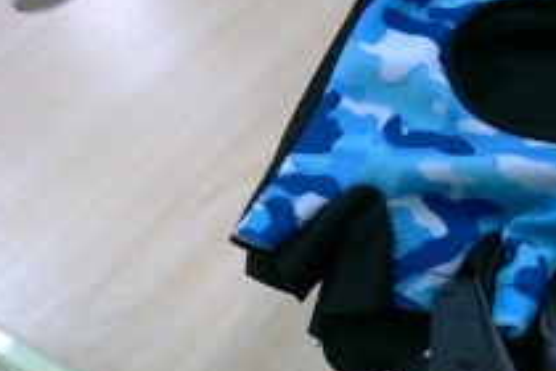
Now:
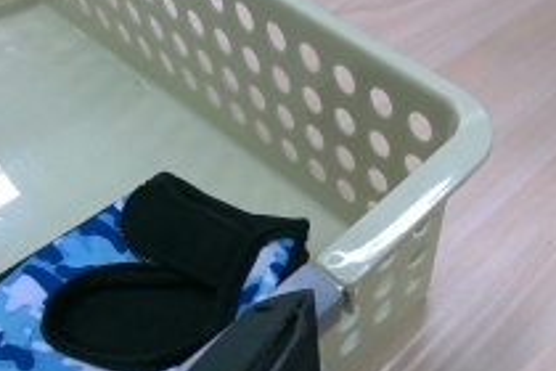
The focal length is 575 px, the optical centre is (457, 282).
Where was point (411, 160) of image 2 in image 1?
out of view
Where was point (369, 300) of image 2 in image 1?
out of view
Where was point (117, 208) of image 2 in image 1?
out of view
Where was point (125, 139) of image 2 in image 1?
out of view
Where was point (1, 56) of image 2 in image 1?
out of view
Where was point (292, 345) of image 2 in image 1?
on the gripper
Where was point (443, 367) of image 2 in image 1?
out of view
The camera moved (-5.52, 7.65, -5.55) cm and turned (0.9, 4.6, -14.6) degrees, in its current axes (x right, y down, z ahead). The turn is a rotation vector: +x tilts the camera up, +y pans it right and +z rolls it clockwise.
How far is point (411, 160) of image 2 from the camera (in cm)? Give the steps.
Same point in image 1: out of view, so can't triangulate
Depth by eye: about 17.5 cm
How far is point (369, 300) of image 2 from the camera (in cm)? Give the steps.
Same point in image 1: out of view, so can't triangulate
Depth by eye: about 16.8 cm
